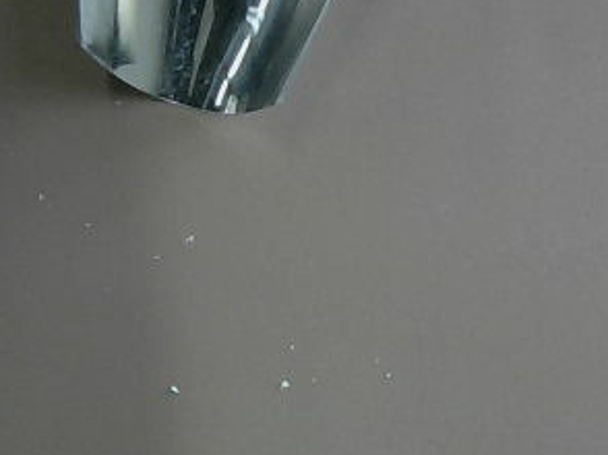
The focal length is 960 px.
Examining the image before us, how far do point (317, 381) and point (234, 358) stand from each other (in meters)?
0.031

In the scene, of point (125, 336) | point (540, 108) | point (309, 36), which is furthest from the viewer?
point (125, 336)

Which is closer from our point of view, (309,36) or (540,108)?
(309,36)

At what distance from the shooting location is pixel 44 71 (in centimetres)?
34.3

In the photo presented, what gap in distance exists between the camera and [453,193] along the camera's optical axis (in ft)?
1.123

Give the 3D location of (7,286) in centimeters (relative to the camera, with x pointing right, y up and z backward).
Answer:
(-10.5, -2.0, -35.6)

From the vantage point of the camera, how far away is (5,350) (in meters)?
0.360

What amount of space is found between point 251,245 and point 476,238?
3.21 inches

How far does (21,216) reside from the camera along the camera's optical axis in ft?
1.154

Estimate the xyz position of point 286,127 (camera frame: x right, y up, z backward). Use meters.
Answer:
(-0.006, 0.036, -0.342)

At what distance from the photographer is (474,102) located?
1.104 feet

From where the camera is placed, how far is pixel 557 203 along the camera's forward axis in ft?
1.118

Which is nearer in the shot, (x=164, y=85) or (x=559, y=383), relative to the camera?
(x=164, y=85)

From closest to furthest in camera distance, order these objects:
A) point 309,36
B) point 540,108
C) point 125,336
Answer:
1. point 309,36
2. point 540,108
3. point 125,336

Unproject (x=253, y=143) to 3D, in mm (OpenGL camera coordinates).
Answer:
(-18, 30, -343)

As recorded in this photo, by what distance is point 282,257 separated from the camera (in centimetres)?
35.0

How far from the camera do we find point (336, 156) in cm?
34.2

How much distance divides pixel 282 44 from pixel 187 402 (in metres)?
0.136

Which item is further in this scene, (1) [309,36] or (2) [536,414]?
(2) [536,414]

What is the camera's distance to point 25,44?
0.342m

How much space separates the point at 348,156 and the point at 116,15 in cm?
9.2

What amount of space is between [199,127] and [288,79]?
0.145 feet

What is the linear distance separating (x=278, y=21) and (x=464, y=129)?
7.7 cm
